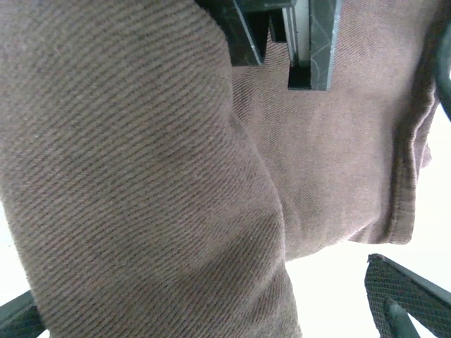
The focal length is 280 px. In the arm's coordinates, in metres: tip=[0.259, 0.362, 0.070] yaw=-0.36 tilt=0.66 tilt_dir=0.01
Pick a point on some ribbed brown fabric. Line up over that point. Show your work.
Ribbed brown fabric: pixel (168, 174)
Where the gripper would land: (160, 213)
Error right in the image: about -0.023 m (as if seen from straight overhead; perspective puts the point's pixel right of the landing spot)
Error up in the image: about 0.039 m
Image right, in the arm's axes = (cos(yaw), sin(yaw)) = (cos(-0.36), sin(-0.36)) = (0.936, -0.352)
Image up, in the arm's axes = (-sin(yaw), cos(yaw)) = (0.352, 0.936)
Move = error right * image right + error up * image up = -0.023 * (0.936, -0.352) + 0.039 * (0.352, 0.936) = (-0.008, 0.045) m
Target = tip + move = (0.259, 0.362) + (-0.008, 0.045) = (0.251, 0.407) m
Distance to move = sqrt((-0.008)^2 + 0.045^2) = 0.046 m
Already lined up (within 0.02 m)? 0.046 >= 0.02, so no
